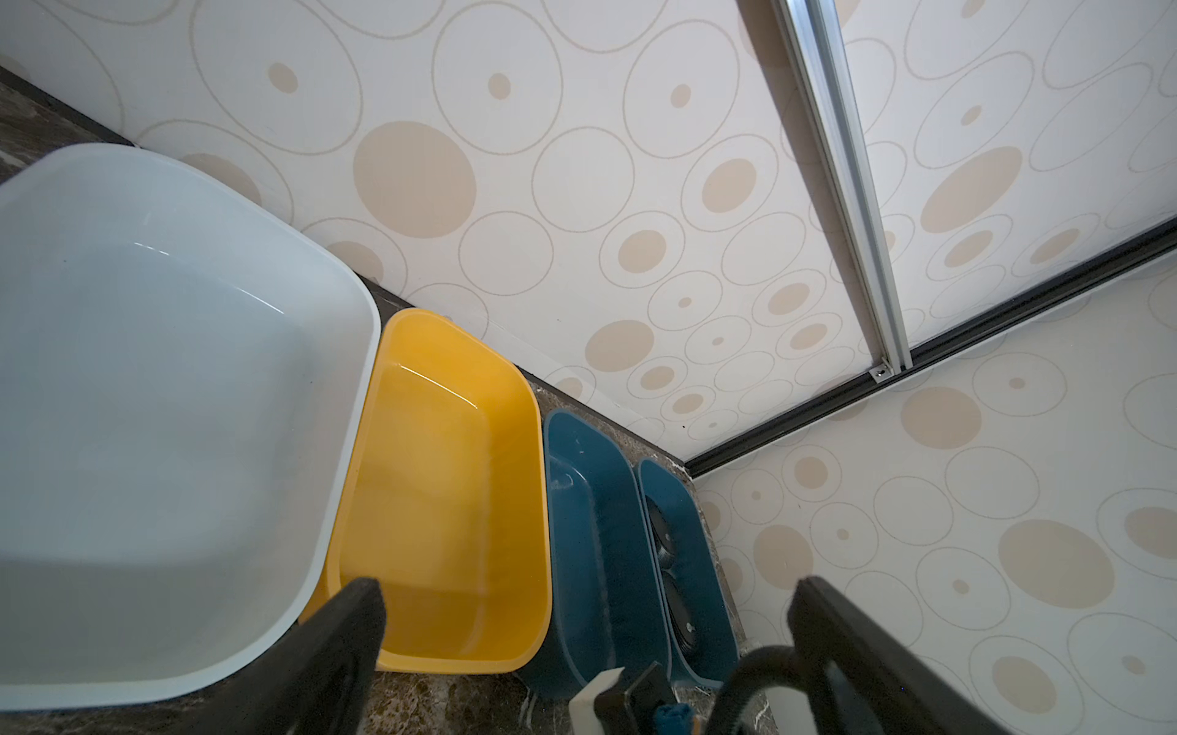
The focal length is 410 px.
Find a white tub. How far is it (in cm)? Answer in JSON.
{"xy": [190, 332], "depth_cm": 25.8}
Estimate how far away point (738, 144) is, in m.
0.409
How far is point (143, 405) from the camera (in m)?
0.225
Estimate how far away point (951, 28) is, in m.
0.358
